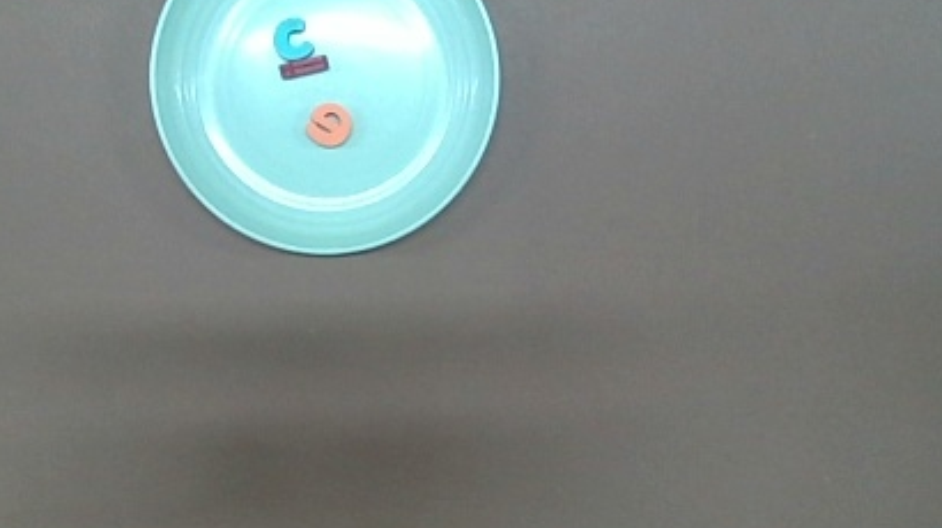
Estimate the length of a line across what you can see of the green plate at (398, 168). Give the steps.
Physical size ≈ 19.8 cm
Opposite edges: (150, 78), (499, 78)
Size in pixels = 499 - 150 = 349 px
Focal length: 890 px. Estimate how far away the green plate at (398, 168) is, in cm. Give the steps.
Depth = focal length * physical size / size in pixels = 890 * 19.8 / 349 = 50.5 cm
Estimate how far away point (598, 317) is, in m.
0.545
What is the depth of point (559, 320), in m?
0.545
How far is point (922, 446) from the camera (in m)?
0.555
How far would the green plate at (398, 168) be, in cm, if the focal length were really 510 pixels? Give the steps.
Depth = focal length * physical size / size in pixels = 510 * 19.8 / 349 = 28.9 cm
